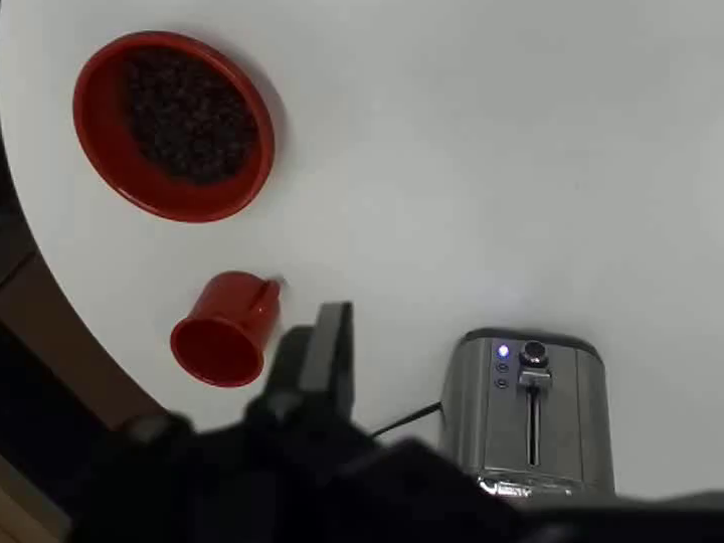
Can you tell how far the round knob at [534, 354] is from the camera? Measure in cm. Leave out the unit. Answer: 68.1
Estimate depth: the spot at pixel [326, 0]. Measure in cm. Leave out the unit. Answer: 57.3
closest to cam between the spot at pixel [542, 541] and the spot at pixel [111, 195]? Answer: spot at pixel [542, 541]
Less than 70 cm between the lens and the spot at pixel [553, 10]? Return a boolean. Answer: True
